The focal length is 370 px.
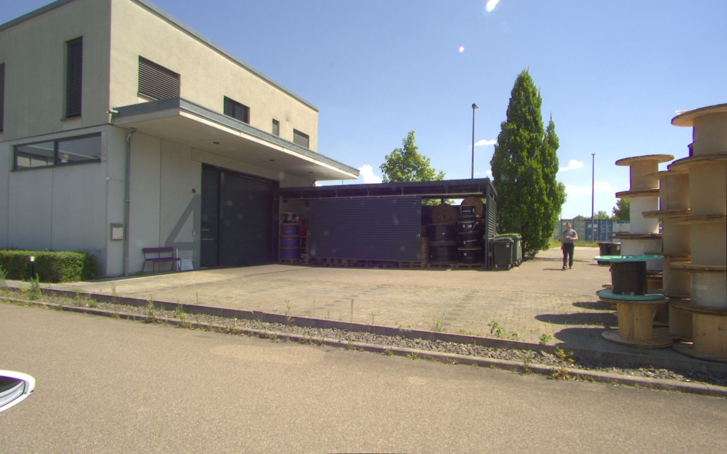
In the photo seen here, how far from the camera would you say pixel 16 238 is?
46.2ft

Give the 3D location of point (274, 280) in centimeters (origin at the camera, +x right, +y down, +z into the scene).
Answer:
(-279, 140, 1165)

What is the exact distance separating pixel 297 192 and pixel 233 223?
3.86 metres

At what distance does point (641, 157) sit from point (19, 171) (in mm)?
19300

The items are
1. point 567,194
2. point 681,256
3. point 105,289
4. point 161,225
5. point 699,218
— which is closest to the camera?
point 699,218

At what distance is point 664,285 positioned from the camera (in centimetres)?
590

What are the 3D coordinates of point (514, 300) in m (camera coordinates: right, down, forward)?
(3.33, 1.41, 8.22)

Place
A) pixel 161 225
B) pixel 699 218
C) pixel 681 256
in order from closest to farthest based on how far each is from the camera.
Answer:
pixel 699 218 < pixel 681 256 < pixel 161 225

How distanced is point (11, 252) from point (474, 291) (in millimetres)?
14308

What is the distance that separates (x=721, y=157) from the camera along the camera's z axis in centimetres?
419

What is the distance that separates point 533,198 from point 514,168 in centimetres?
176

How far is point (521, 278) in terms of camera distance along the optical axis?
12153 millimetres

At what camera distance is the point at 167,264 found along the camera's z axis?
13.7m

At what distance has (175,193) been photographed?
14.0 m

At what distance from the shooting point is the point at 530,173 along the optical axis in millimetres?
18006

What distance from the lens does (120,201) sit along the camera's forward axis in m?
12.2

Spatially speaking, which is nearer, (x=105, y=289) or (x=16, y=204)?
(x=105, y=289)

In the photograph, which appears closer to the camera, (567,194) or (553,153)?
(553,153)

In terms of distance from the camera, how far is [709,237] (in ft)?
14.4

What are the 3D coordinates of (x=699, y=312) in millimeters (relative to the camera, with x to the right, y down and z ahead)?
(3858, 868, 4273)

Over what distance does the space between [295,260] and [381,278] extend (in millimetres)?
8267

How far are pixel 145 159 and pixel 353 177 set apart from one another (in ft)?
35.5

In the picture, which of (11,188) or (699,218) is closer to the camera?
(699,218)
